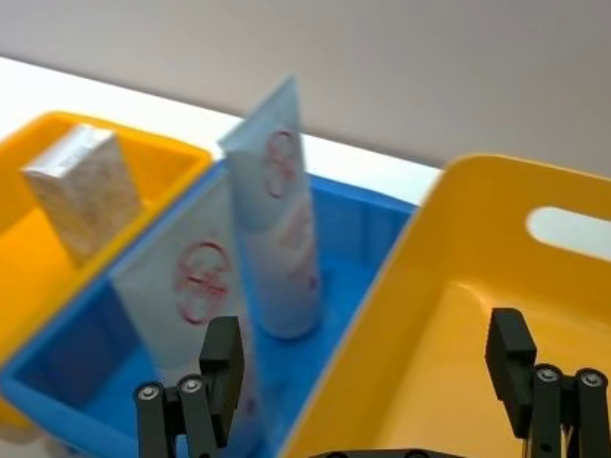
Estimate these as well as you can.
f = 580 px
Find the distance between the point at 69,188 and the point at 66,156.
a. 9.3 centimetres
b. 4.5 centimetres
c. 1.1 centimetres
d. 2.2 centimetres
d
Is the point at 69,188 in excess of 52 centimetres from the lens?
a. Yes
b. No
b
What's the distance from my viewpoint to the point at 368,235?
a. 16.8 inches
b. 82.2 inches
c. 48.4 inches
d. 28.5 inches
a
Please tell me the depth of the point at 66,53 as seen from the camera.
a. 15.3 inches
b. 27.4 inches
b
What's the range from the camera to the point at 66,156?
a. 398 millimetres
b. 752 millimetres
a
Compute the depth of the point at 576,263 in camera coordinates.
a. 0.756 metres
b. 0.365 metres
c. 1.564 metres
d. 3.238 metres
b
